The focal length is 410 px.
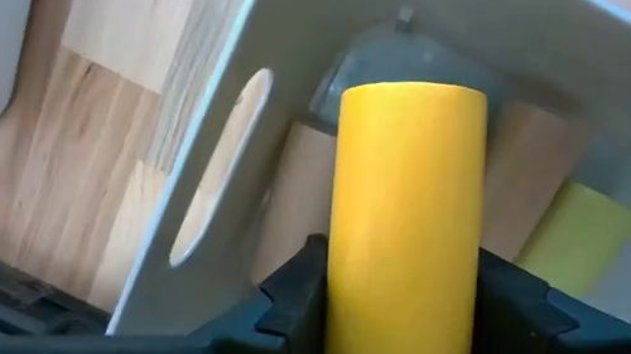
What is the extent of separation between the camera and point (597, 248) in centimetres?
12.6

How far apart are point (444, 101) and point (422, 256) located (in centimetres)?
2.7

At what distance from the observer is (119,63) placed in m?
0.168

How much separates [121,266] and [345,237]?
149 millimetres

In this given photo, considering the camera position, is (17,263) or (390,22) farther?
(17,263)

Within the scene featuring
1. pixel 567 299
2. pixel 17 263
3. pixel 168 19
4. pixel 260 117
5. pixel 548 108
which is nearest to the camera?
pixel 567 299

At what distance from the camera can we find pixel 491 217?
12.9cm

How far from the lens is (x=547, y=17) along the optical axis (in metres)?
0.081

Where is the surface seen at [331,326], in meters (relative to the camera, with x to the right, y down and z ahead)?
(0.003, 0.029, 0.079)

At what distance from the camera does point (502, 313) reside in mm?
68

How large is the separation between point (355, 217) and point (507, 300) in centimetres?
3.0

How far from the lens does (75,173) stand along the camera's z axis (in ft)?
0.595

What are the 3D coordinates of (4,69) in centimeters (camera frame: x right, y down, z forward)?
(-11.9, -4.1, 16.7)

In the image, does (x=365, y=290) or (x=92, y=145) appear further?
(x=92, y=145)

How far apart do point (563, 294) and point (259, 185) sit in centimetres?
9.9

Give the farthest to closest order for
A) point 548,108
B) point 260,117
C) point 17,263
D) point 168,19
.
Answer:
point 17,263, point 168,19, point 548,108, point 260,117

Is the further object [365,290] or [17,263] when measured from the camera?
[17,263]

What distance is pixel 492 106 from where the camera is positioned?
5.70 inches

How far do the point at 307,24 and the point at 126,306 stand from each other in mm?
80

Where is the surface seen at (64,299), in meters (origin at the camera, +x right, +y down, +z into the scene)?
(-0.112, 0.055, 0.192)

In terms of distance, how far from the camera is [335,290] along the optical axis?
7.7 centimetres

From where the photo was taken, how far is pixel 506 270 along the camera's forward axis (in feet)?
0.254

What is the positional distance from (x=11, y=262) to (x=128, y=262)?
5.6cm
